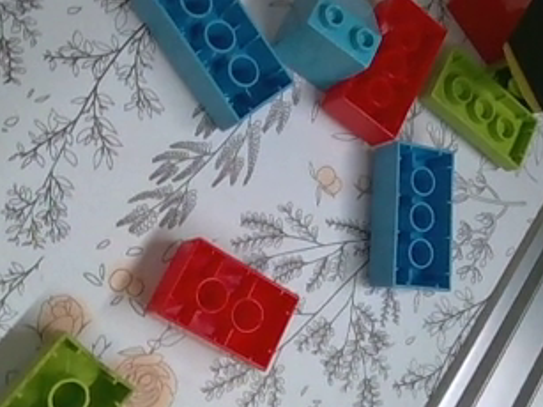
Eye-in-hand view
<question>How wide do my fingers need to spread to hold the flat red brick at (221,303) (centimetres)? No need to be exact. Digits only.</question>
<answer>3</answer>
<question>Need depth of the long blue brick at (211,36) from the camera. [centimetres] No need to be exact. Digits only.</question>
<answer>28</answer>
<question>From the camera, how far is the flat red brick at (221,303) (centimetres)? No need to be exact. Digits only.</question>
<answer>26</answer>
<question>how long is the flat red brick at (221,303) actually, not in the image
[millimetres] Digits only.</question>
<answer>51</answer>
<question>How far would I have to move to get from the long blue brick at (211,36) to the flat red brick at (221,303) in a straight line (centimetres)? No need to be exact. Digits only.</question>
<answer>11</answer>
